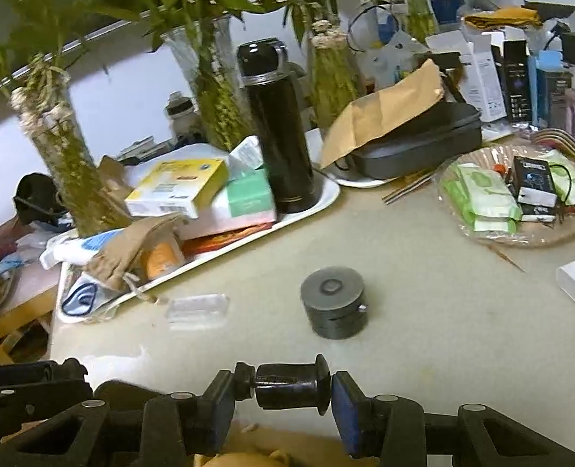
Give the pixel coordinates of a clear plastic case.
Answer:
(197, 312)

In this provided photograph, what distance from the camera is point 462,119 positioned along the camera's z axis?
0.524 m

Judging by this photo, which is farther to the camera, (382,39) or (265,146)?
(382,39)

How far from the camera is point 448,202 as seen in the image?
0.465 m

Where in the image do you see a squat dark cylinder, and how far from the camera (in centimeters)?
(333,304), 33.8 centimeters

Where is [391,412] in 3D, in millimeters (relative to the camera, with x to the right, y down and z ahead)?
(25, 41, 85)

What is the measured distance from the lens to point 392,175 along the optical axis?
544 mm

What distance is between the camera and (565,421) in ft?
0.734

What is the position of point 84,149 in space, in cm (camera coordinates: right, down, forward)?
(-31.9, -14.2, 57.1)

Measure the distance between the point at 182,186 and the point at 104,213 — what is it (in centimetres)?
18.7

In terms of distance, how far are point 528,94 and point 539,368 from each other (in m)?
0.564

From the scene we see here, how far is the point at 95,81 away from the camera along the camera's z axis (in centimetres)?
97.8

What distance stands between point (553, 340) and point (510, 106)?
518mm

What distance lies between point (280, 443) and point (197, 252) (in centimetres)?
35.0

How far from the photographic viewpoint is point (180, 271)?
479 millimetres

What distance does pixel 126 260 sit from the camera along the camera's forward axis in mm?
444

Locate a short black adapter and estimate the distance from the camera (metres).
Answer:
(292, 387), 0.118 metres

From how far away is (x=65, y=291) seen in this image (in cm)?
50.9

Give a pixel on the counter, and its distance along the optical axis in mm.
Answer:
(450, 341), 321 mm

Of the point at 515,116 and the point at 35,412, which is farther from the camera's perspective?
the point at 515,116

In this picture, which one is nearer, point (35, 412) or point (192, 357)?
point (35, 412)
